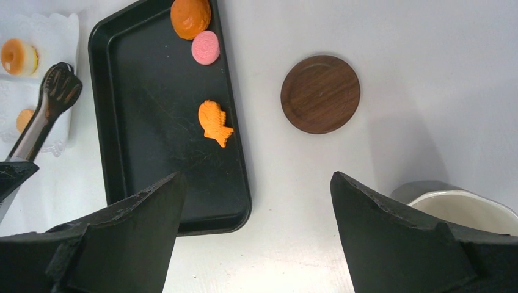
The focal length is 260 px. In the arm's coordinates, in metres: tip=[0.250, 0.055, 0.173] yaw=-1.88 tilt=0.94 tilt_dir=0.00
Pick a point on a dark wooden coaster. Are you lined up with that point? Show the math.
Dark wooden coaster: at (321, 85)
Spot straight below the gripper: (314, 159)
Gap right in the image ≈ 0.009 m
Gap up in the image ≈ 0.085 m
Image right, in the arm's axes = (cos(yaw), sin(yaw)) = (cos(-1.88), sin(-1.88)) = (-0.304, -0.953)
Image up, in the arm's axes = (-sin(yaw), cos(yaw)) = (0.953, -0.304)
Move = gap right × image right + gap up × image up = 0.009 × (-0.304, -0.953) + 0.085 × (0.953, -0.304) = (0.078, -0.034) m
Target = tip + move = (0.250, 0.055) + (0.078, -0.034) = (0.328, 0.021) m
Distance to move = √(0.078² + (-0.034)²) = 0.085 m
Lined up (within 0.02 m)? 0.085 ≥ 0.02, so no
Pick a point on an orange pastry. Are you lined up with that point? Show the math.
Orange pastry: at (211, 115)
Spot straight below the gripper: (314, 159)
Gap right in the image ≈ -0.129 m
Gap up in the image ≈ 0.054 m
Image right, in the arm's axes = (cos(yaw), sin(yaw)) = (cos(-1.88), sin(-1.88)) = (-0.304, -0.953)
Image up, in the arm's axes = (-sin(yaw), cos(yaw)) = (0.953, -0.304)
Move = gap right × image right + gap up × image up = -0.129 × (-0.304, -0.953) + 0.054 × (0.953, -0.304) = (0.091, 0.107) m
Target = tip + move = (0.250, 0.055) + (0.091, 0.107) = (0.341, 0.162) m
Distance to move = √(0.091² + 0.107²) = 0.140 m
Lined up (within 0.02 m)? 0.140 ≥ 0.02, so no
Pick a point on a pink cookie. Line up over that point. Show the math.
Pink cookie: at (204, 49)
Spot straight below the gripper: (314, 159)
Gap right in the image ≈ -0.146 m
Gap up in the image ≈ 0.145 m
Image right, in the arm's axes = (cos(yaw), sin(yaw)) = (cos(-1.88), sin(-1.88)) = (-0.304, -0.953)
Image up, in the arm's axes = (-sin(yaw), cos(yaw)) = (0.953, -0.304)
Move = gap right × image right + gap up × image up = -0.146 × (-0.304, -0.953) + 0.145 × (0.953, -0.304) = (0.183, 0.095) m
Target = tip + move = (0.250, 0.055) + (0.183, 0.095) = (0.433, 0.150) m
Distance to move = √(0.183² + 0.095²) = 0.206 m
Lined up already (within 0.02 m)? 0.206 ≥ 0.02, so no
